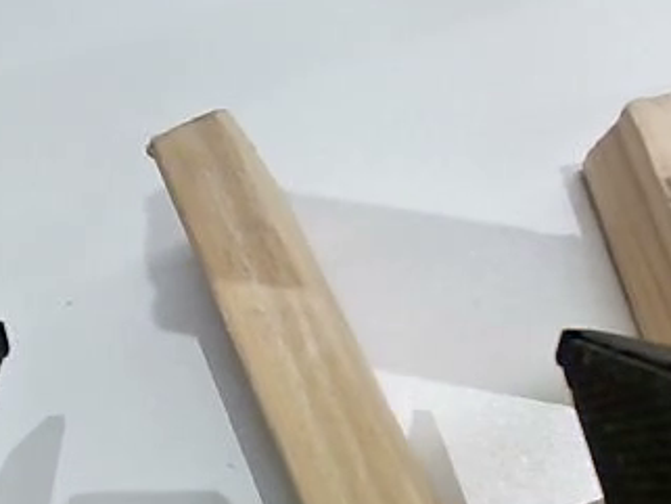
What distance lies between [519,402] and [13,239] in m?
0.137

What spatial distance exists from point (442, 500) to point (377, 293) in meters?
0.050

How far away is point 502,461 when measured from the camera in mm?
137

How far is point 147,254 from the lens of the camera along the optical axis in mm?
164

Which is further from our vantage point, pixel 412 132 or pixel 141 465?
pixel 412 132

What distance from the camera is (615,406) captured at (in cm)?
8.5

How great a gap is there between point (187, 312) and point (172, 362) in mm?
13

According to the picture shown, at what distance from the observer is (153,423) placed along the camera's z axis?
145 millimetres

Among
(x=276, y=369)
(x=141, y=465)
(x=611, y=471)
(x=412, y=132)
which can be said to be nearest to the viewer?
(x=611, y=471)

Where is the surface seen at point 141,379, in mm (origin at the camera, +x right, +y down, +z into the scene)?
(-48, 31, 150)

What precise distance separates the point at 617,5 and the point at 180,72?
121 millimetres

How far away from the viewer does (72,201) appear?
0.565 feet

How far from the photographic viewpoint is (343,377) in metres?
0.115

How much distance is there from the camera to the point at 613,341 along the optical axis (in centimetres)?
9.0

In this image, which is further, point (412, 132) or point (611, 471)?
point (412, 132)

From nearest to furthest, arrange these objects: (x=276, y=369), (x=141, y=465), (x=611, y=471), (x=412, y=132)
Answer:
1. (x=611, y=471)
2. (x=276, y=369)
3. (x=141, y=465)
4. (x=412, y=132)

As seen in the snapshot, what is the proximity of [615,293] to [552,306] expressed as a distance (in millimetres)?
15

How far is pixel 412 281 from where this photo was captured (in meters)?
0.157

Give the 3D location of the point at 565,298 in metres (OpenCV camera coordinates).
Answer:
(0.053, 0.011, 0.153)

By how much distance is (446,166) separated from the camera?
0.170 m

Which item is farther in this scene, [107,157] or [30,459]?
[107,157]

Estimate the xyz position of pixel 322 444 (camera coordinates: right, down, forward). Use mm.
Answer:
(-2, 34, 110)

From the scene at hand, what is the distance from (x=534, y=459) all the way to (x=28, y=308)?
0.129m
